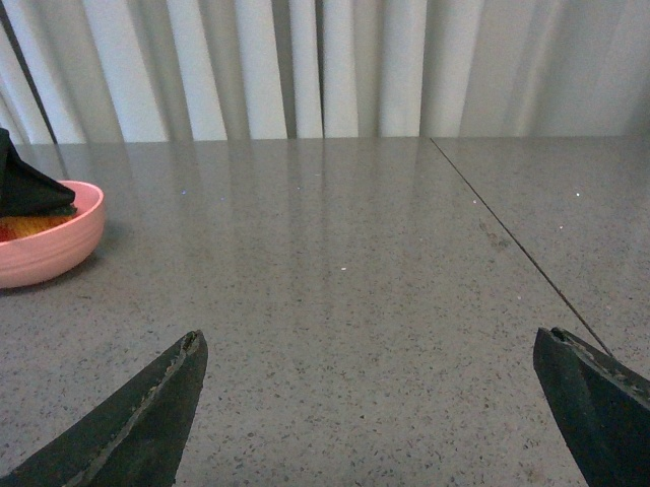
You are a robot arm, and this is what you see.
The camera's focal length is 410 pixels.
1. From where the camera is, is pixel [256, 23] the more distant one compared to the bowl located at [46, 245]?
Yes
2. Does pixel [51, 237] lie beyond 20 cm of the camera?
Yes
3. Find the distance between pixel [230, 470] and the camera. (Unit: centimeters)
19.2 cm
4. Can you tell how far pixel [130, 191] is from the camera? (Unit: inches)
19.8 in
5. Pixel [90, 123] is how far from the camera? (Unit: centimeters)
69.2 cm
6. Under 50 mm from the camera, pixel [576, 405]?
No
